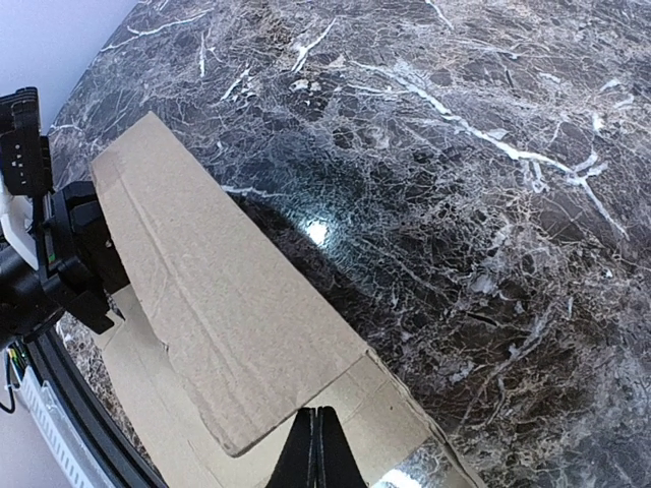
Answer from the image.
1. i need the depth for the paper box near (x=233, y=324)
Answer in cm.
I'd say 10.1 centimeters.
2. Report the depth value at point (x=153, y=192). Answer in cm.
I'd say 13.8 centimeters.
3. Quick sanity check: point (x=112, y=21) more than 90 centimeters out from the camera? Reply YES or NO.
NO
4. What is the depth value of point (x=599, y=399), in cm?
I'd say 13.2 centimeters.
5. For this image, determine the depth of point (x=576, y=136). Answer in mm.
Around 171 millimeters.
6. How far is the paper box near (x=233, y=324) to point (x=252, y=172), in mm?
About 172 millimeters.
